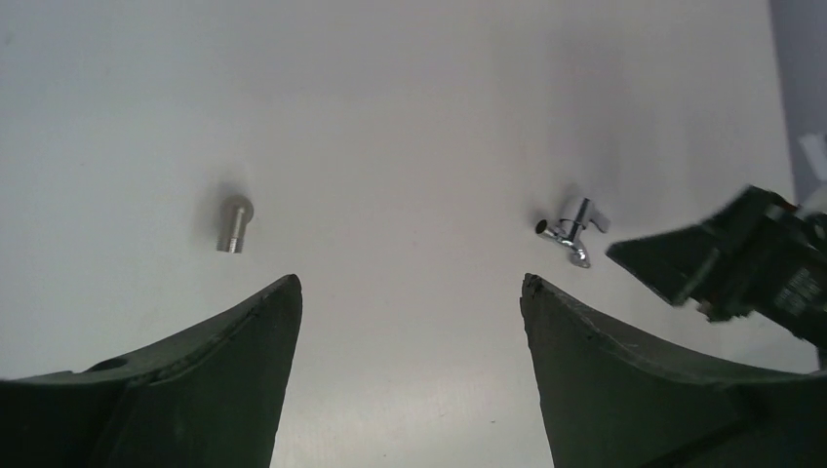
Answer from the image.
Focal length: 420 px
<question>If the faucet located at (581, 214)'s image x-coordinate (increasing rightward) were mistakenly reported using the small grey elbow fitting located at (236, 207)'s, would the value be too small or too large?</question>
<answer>too small</answer>
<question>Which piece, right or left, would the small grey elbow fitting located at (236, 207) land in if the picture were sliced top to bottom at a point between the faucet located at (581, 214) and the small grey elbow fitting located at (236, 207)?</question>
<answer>left</answer>
